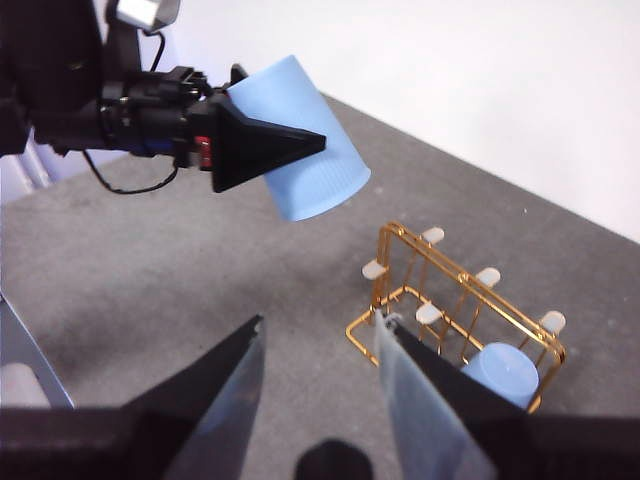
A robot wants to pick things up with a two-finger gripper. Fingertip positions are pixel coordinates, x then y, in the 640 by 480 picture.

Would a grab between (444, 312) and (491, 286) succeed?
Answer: Yes

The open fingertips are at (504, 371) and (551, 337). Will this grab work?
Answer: No

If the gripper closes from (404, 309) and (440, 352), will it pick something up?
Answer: Yes

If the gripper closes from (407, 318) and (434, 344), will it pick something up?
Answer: Yes

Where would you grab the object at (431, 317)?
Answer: [[408, 317], [437, 342]]

